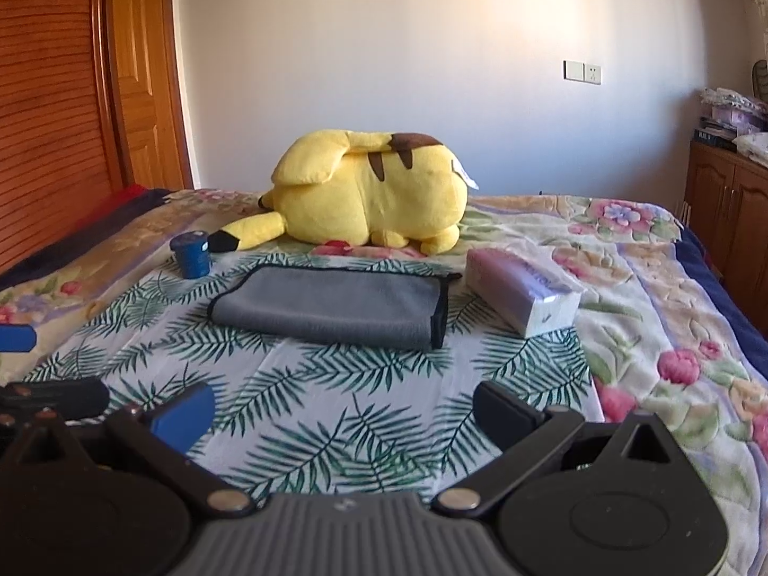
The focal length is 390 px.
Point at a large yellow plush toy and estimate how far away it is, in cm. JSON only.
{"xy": [389, 190], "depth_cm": 71.2}
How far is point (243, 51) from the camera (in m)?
1.609
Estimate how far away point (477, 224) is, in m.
0.821
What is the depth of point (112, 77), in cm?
81.8
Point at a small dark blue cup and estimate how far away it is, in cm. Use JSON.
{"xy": [189, 248], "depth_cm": 60.6}
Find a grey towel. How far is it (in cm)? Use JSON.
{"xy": [316, 305], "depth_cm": 51.4}
